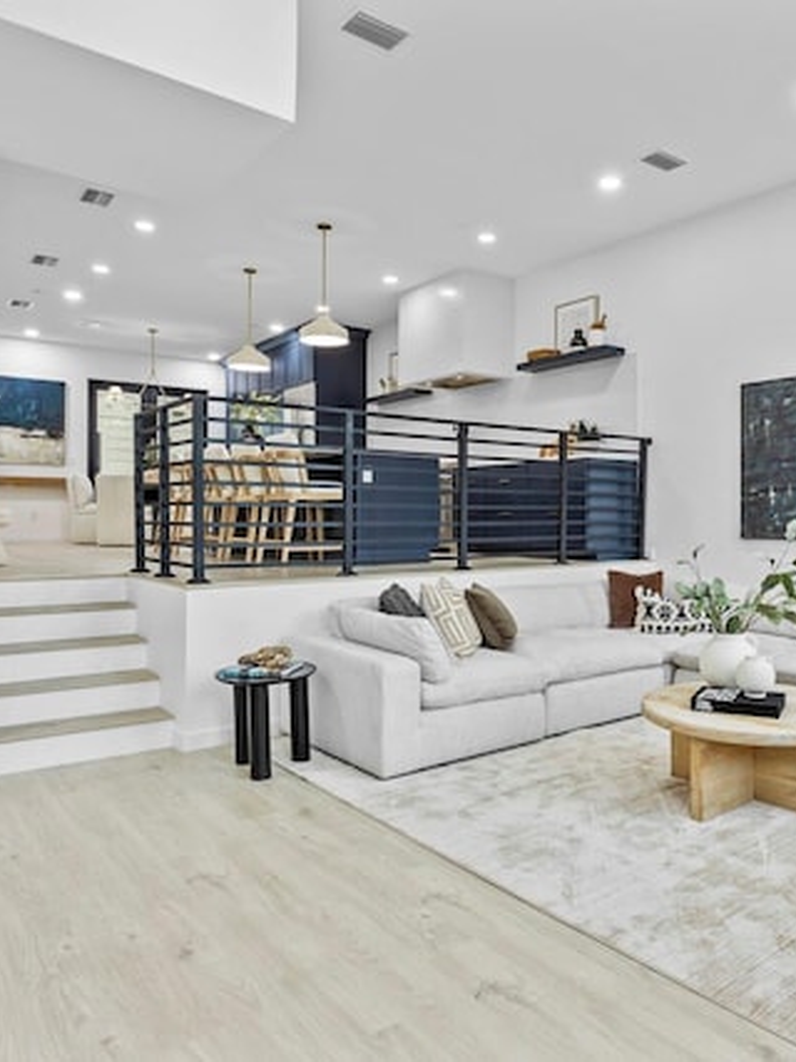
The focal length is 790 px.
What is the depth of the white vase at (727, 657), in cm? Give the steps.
Endpoints: (698, 657), (756, 657)
Actual size: about 24.9 cm
Apparent size = 756 - 698 = 58 px
Distance from the camera = focal length * actual size / apparent size = 790 * 24.9 / 58 = 339.2 cm
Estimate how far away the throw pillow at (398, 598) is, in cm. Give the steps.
Endpoints: (377, 606), (425, 612)
Actual size: about 26.6 cm
Apparent size = sqrt((425 - 377)^2 + (612 - 606)^2) = 48 px
Distance from the camera = focal length * actual size / apparent size = 790 * 26.6 / 48 = 437.8 cm
